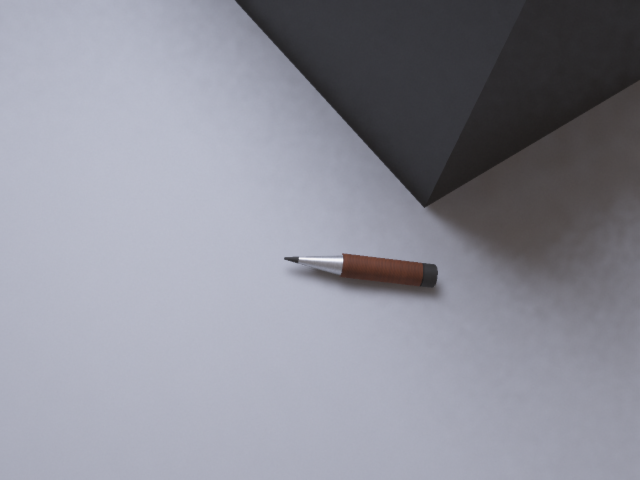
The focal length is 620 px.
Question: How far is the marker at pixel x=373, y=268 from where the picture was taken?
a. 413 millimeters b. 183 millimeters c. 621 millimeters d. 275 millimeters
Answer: a

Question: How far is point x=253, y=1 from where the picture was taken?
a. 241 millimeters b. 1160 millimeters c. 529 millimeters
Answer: c

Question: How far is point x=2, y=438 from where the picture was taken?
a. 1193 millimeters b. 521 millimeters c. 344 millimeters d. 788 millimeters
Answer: c

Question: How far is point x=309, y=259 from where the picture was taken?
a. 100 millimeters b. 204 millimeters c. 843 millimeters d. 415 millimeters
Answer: d

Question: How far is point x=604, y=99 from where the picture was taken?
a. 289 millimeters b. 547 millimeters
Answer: b

